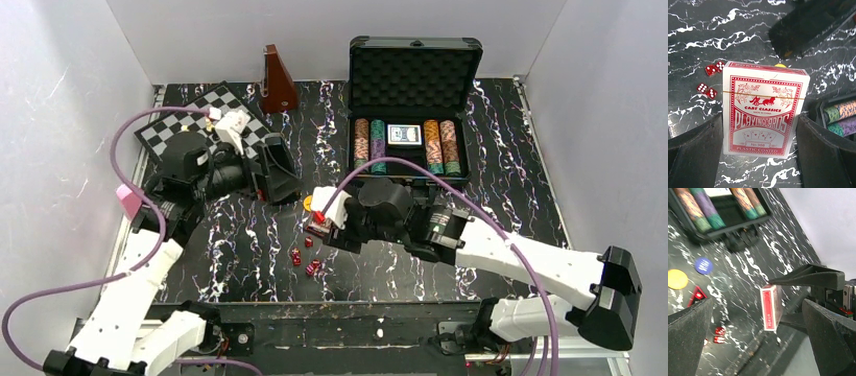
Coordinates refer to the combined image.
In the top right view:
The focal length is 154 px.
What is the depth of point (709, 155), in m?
0.096
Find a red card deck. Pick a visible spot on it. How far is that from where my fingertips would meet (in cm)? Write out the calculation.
Where the fingertips would meet: at (760, 115), depth ≈ 14.9 cm
Red card deck: at (765, 110), depth ≈ 12.8 cm
Forward = object depth - fingertip depth = 12.8 - 14.9 = -2.1 cm
Right of the fingertips ≈ 0.5 cm
Down from the fingertips ≈ -0.8 cm
Straight-line distance = √(forward² + right² + down²) = √((-2.1)² + 0.5² + (-0.8)²) = 2.3 cm
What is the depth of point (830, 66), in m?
0.439
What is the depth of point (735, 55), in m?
0.342
